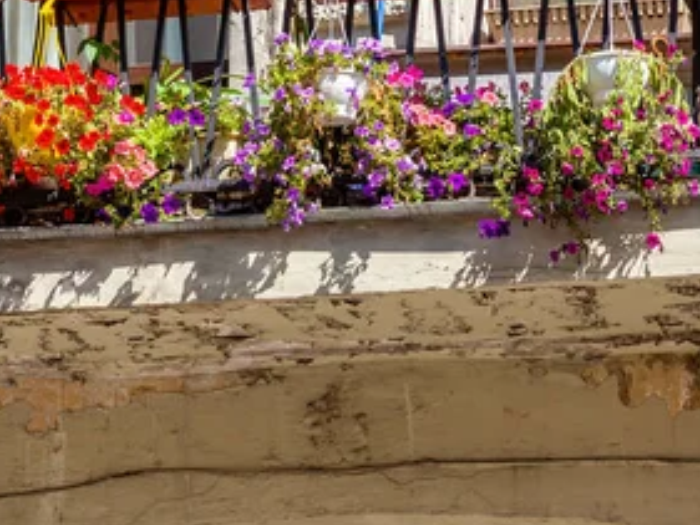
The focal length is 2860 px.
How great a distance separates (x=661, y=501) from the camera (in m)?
8.52

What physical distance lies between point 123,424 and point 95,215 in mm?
1163

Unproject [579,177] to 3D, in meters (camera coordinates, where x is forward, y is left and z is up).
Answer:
(7.59, -0.61, 0.22)

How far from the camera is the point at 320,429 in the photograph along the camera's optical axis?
883 cm

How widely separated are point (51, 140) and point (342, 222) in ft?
2.82

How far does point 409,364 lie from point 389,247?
1034 millimetres

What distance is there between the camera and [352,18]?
8167mm

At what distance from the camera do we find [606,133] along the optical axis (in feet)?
24.8

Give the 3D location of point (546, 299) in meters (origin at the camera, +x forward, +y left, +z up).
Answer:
(8.04, -0.55, -0.10)

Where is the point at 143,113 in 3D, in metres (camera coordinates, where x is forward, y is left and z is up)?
(8.12, 0.59, 0.43)

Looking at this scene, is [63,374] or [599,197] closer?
[599,197]

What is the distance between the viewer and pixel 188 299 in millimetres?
7939

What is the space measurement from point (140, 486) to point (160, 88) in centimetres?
141

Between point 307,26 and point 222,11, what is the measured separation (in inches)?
10.1

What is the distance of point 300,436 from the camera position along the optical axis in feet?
29.0

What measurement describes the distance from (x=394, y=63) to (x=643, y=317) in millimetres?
1035

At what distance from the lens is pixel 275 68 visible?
26.0 feet

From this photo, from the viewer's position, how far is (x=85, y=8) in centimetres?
851

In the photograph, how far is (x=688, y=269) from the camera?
7.66m
